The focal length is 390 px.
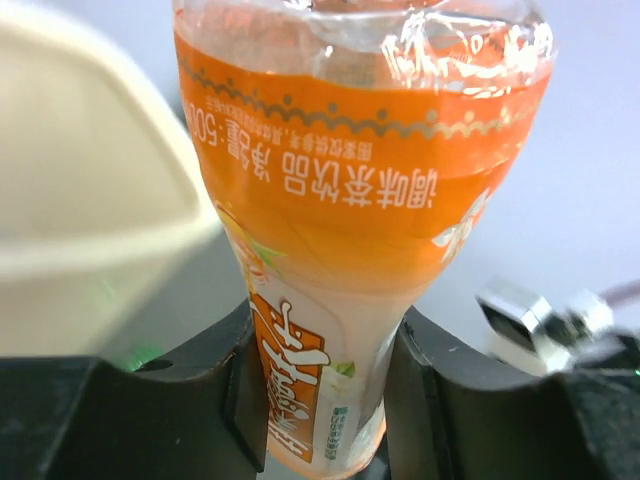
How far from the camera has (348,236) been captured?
0.202 ft

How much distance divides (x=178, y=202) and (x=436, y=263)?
27.6 cm

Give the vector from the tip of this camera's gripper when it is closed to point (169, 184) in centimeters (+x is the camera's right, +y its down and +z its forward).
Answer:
(-12.6, -6.4, 16.3)

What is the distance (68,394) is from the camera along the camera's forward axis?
3.6 centimetres

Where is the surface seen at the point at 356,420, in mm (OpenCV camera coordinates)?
(9, 49, 106)

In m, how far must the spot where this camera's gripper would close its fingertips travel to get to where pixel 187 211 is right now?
0.191

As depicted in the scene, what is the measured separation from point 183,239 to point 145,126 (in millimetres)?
100

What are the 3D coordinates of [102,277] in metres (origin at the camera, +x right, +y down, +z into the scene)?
(-0.214, 0.035, 0.373)

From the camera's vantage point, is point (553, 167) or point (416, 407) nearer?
point (416, 407)

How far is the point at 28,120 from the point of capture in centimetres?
31.5

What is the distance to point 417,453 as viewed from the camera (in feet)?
0.240

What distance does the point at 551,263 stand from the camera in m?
0.616

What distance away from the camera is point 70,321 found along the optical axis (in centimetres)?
37.0

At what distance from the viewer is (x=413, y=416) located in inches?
2.98

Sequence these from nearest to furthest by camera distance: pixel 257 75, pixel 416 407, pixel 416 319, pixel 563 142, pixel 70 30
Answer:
pixel 257 75, pixel 416 407, pixel 416 319, pixel 70 30, pixel 563 142

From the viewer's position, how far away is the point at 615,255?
1.878 ft

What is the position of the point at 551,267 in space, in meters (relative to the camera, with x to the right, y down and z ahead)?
(0.361, 0.043, 0.618)

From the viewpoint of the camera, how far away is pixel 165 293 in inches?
21.25

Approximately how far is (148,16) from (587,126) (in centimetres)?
64.7

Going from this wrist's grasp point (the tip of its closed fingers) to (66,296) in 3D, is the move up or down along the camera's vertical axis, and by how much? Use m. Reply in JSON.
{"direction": "down", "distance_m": 0.033}

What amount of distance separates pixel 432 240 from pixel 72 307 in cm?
40.5

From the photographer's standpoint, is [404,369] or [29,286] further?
[29,286]

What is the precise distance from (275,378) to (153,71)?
0.704 meters

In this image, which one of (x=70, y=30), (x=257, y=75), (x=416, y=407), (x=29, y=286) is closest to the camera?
(x=257, y=75)

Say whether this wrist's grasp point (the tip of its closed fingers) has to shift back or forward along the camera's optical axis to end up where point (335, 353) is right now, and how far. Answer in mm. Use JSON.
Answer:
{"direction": "back", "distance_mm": 64}

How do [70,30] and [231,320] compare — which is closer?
[231,320]

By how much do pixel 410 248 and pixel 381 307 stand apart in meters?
0.017
